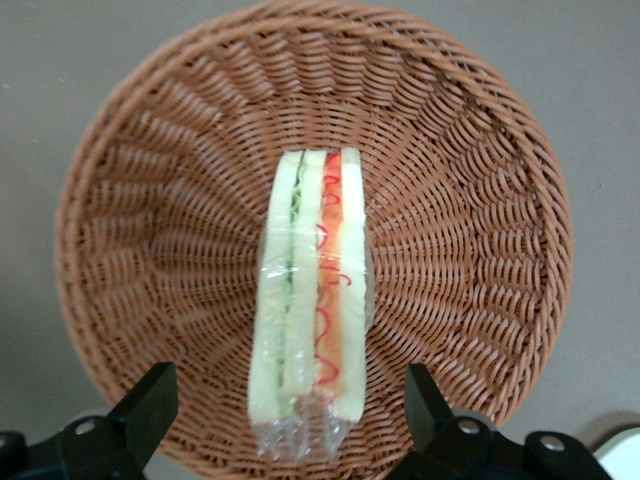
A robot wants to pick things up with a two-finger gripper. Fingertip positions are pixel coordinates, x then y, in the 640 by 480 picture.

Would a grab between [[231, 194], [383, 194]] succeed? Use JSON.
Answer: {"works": false, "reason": "off_balance"}

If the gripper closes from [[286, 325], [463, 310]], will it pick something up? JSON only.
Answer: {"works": false, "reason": "finger_hits_object"}

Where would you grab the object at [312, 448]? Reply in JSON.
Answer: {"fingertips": [[222, 331], [397, 340]]}

